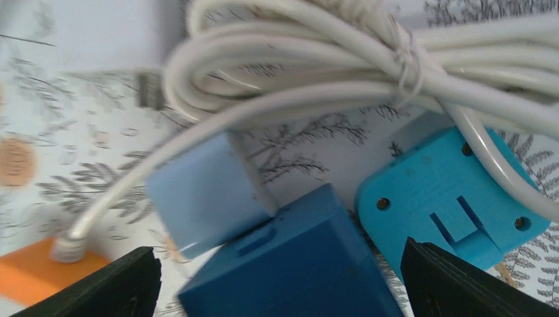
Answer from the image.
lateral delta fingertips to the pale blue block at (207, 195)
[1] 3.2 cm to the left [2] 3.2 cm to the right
1
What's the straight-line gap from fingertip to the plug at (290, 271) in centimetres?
1.5 cm
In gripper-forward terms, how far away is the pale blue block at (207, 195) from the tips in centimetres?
2.6 cm
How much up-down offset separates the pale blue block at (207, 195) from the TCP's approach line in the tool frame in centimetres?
1.0 cm up
